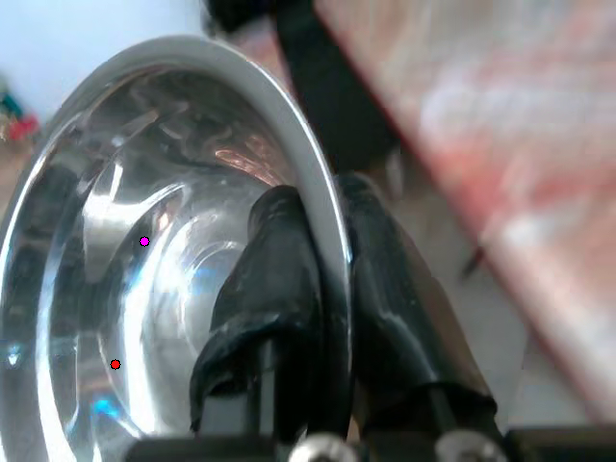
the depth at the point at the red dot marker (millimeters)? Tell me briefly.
Estimated at 141 millimetres.

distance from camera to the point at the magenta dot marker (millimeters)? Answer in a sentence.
It's roughly 142 millimetres from the lens.

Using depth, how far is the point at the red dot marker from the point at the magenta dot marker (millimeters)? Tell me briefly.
About 46 millimetres, straight-line.

